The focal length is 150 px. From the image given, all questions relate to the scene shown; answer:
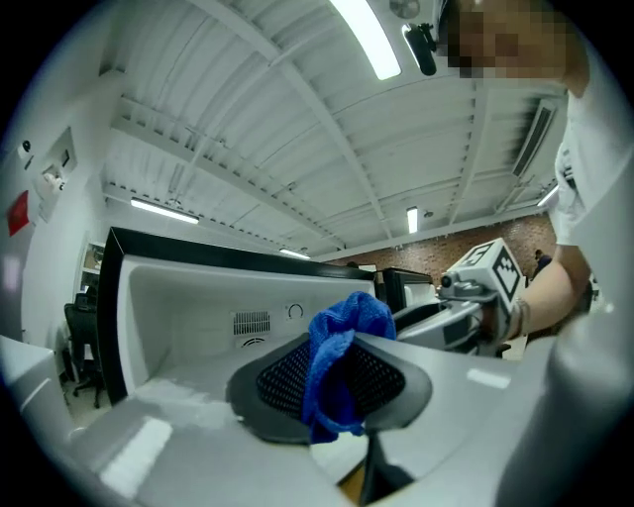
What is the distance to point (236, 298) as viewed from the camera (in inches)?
11.96

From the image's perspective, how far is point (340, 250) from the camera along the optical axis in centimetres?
440.1

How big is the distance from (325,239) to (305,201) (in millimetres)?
1483

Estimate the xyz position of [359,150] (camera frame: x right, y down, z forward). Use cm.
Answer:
(45.3, -136.1, 162.7)

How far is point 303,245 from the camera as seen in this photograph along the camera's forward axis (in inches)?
161.53

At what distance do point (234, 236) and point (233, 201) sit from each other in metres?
1.134

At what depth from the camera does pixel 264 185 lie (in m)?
2.125

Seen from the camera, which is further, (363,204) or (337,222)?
(337,222)

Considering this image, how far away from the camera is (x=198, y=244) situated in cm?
11.4

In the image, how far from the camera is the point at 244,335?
29.2 cm

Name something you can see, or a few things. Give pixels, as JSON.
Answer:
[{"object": "cloth", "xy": [342, 337]}]

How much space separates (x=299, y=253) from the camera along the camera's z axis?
4212mm

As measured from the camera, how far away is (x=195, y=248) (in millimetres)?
112

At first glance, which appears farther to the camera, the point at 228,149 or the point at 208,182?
the point at 208,182

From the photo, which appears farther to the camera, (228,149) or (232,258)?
(228,149)

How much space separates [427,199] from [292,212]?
2.693 m

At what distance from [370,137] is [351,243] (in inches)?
129.45

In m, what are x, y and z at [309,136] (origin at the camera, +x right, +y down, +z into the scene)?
(-0.152, -1.374, 1.416)
